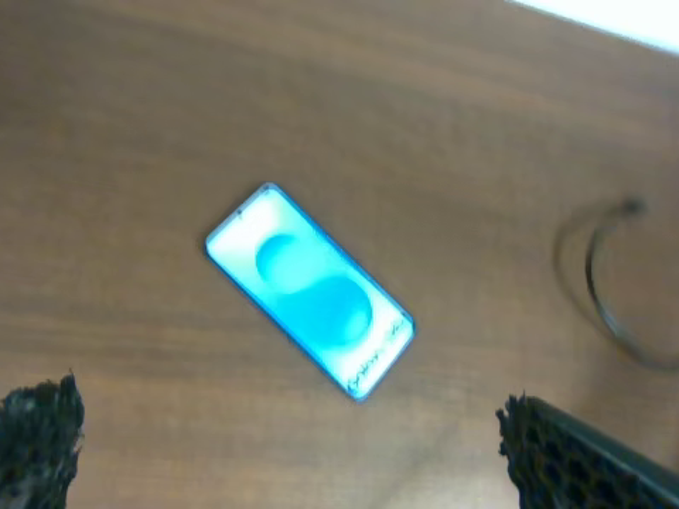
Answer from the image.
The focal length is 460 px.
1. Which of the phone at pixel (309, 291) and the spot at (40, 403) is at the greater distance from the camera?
Farther: the phone at pixel (309, 291)
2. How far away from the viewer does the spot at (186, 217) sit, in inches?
Approximately 13 inches.
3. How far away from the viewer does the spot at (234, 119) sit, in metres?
About 0.36 metres from the camera.
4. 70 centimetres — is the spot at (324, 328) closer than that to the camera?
yes
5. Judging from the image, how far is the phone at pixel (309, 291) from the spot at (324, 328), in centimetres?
Around 3 centimetres, point to point.
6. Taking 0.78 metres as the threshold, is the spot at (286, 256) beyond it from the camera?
no
